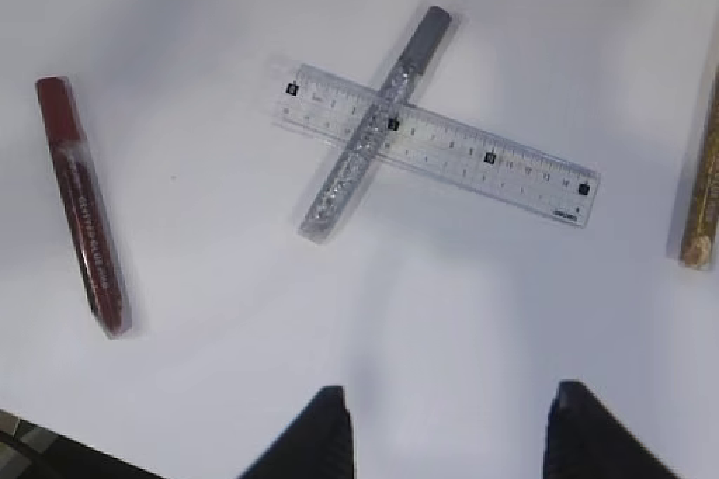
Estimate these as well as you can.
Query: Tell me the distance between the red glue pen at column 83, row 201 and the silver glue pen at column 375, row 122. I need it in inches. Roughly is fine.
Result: 6
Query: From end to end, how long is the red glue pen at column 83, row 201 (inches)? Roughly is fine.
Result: 5
